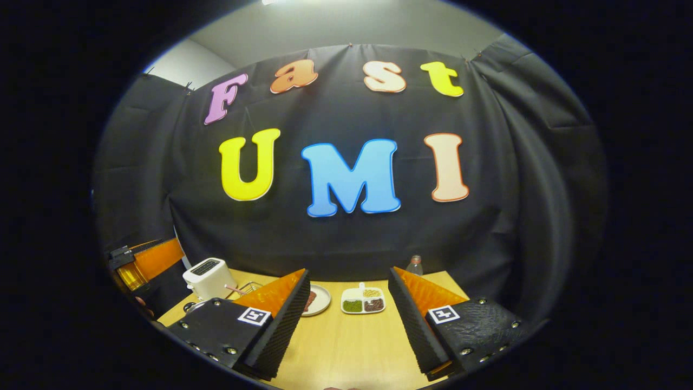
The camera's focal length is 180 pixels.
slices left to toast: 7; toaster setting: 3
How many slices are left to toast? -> There are 7 slices left to toast.
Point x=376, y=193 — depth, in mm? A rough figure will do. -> Its depth is about 608 millimetres.
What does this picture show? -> A fisheye view of a gripper with black and orange fingers over a wooden table holding a toaster and some dishes, in front of a black cloth with colorful letters on it.
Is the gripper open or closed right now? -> It is open.
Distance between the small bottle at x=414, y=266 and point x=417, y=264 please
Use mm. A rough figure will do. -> I'd say 13 millimetres.
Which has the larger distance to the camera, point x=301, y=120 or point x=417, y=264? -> Probably point x=301, y=120.
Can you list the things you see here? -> I see a white toaster, a round plate, a divided white dish with food in it, a small bottle, a wooden table, a black cloth and large colorful letters.
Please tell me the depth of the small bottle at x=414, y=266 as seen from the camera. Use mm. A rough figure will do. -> The small bottle at x=414, y=266 sits about 486 millimetres away.
